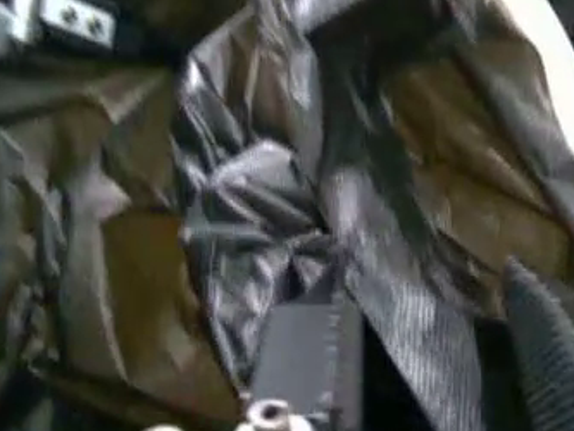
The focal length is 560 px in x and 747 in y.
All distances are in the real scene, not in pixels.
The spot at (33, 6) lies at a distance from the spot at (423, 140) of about 0.181 meters.
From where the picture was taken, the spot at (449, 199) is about 0.124 meters away.
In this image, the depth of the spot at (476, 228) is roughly 0.120 meters.
